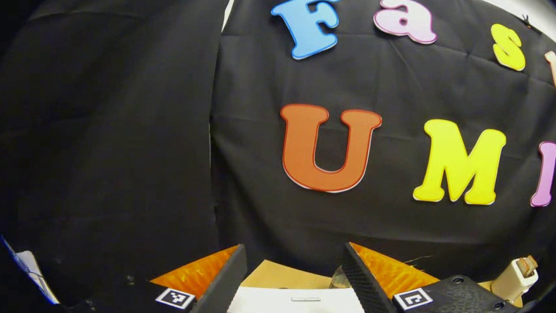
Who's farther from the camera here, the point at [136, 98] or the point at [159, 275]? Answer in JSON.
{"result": "point at [159, 275]"}
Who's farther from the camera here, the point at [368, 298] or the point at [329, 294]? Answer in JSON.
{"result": "point at [329, 294]"}
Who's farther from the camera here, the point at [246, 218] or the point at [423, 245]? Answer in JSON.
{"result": "point at [246, 218]"}
